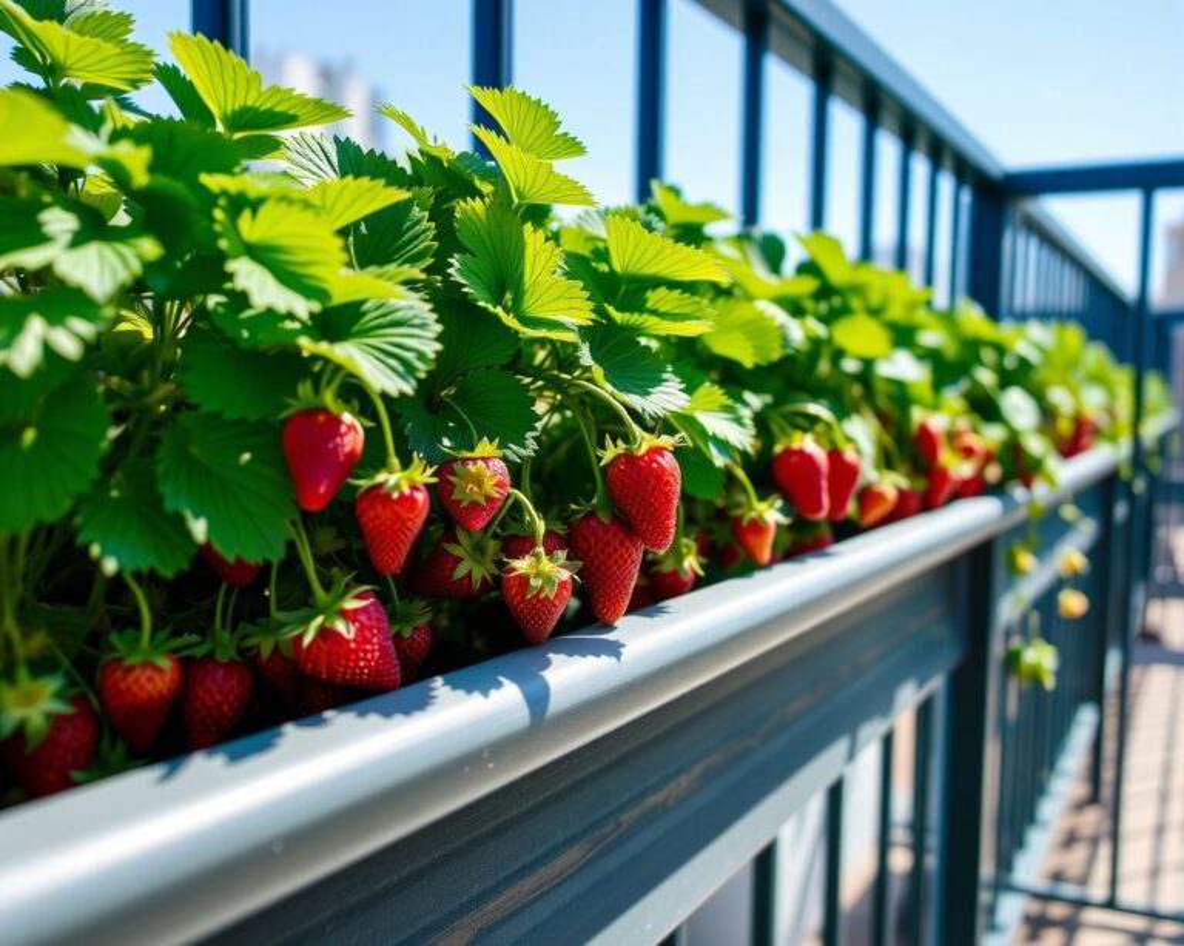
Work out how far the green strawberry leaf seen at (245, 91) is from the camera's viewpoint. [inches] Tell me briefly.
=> About 21.7 inches from the camera.
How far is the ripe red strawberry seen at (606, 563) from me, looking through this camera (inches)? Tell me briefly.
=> 24.1 inches from the camera.
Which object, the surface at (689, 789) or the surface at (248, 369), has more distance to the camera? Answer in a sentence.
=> The surface at (689, 789) is further away.
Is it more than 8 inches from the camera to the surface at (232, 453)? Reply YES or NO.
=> YES.
